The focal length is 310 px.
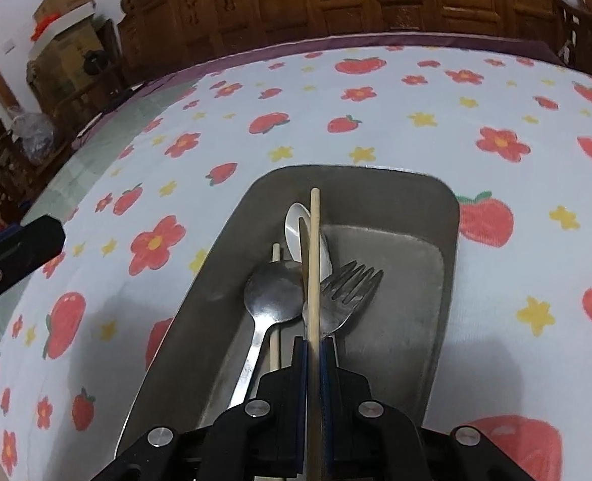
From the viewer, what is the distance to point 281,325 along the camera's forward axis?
7.09 inches

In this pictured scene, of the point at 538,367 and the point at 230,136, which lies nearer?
the point at 538,367

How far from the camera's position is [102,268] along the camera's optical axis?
28.3cm

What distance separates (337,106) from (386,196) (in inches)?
8.29

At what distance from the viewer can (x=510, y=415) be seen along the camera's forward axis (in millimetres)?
111

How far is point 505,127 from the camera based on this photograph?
0.250 metres

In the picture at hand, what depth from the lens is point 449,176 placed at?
225mm

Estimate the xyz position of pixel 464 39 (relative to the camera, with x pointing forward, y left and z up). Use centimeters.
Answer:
(73.3, -51.7, 66.1)

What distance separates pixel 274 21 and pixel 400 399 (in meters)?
1.359

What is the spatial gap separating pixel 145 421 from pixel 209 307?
0.072 metres

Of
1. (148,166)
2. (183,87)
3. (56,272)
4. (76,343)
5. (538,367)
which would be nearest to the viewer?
(538,367)

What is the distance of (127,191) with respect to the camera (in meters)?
0.370

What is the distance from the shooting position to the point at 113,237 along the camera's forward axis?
0.310 meters

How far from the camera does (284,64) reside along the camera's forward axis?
51.7cm

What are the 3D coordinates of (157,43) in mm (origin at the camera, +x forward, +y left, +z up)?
(1303, 744, 1068)

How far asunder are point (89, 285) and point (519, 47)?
3.920 feet

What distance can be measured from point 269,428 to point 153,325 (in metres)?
0.177

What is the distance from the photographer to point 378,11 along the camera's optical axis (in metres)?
0.879

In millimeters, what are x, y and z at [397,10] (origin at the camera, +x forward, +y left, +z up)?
(847, -343, 836)

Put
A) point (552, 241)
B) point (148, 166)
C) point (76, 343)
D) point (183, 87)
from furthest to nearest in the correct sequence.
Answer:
point (183, 87), point (148, 166), point (76, 343), point (552, 241)

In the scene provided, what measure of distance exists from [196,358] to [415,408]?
0.119m

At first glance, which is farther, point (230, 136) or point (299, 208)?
point (230, 136)

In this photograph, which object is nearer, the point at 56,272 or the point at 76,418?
the point at 76,418
